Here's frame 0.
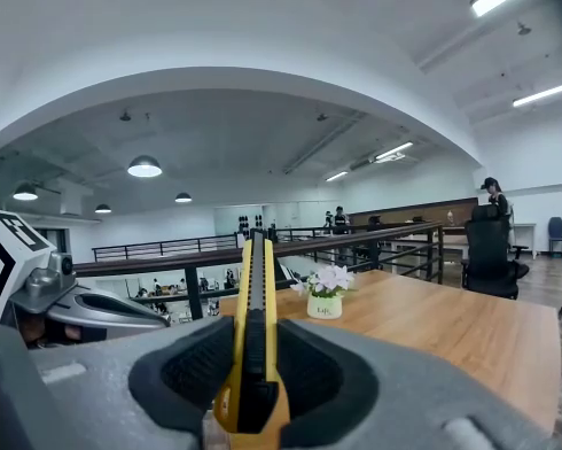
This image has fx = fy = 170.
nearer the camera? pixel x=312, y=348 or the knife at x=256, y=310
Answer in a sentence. Pixel x=312, y=348 is the nearer one.
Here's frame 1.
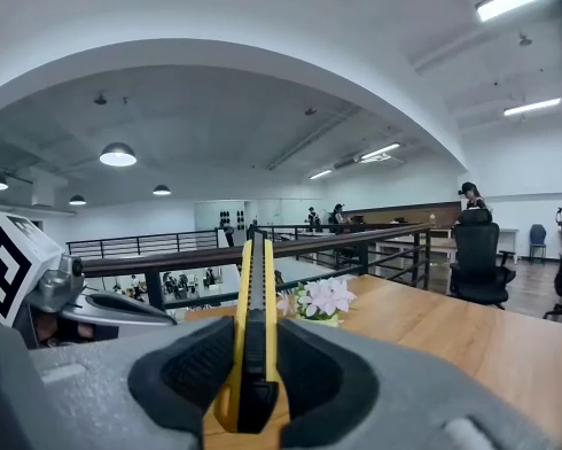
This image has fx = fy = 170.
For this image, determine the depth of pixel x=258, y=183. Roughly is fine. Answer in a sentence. Its depth is about 5.4 m.
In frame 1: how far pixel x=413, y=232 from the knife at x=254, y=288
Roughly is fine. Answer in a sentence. My estimate is 1.9 m.
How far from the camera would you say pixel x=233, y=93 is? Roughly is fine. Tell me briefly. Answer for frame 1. Maybe 2.4 m.
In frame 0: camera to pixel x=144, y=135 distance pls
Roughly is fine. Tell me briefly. Roughly 2.6 m from the viewpoint.
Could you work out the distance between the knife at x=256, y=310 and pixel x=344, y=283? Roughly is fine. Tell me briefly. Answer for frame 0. 0.5 m or so.
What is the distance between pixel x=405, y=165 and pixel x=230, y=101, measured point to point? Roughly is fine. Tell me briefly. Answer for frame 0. Best guess: 5.4 m.
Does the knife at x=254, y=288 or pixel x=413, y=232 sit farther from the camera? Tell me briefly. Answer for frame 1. Farther: pixel x=413, y=232
